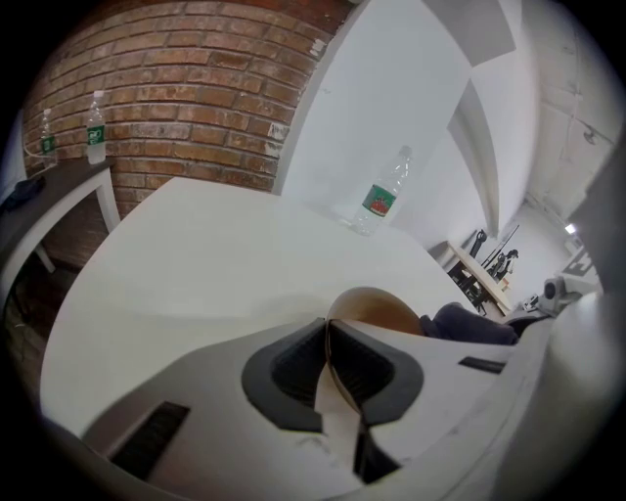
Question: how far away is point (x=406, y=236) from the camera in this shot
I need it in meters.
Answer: 0.512m

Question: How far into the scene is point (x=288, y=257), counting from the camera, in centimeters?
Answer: 19.5cm

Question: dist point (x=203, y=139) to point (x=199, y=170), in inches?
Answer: 3.9in

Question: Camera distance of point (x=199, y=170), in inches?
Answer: 13.9in

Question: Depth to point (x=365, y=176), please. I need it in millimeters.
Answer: 363mm

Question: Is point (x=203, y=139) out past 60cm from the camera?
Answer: No

